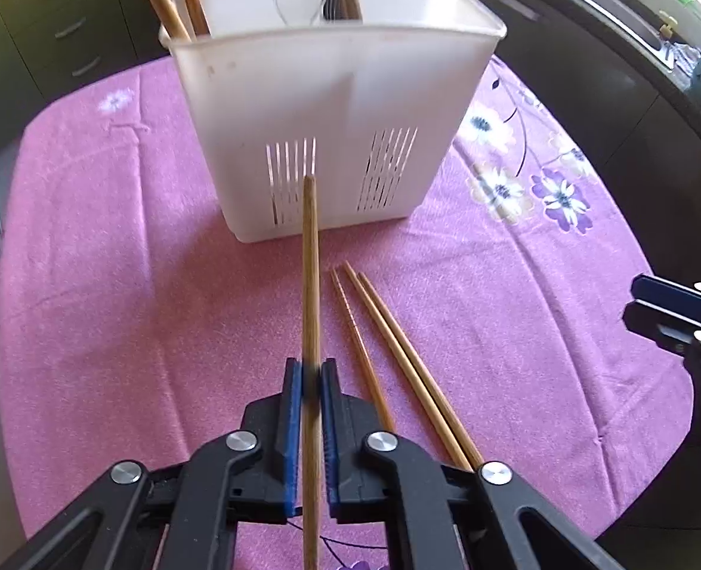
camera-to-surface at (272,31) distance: 0.102 metres.
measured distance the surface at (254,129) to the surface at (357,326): 0.134 metres.
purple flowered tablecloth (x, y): (132,338)
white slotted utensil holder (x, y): (336,116)
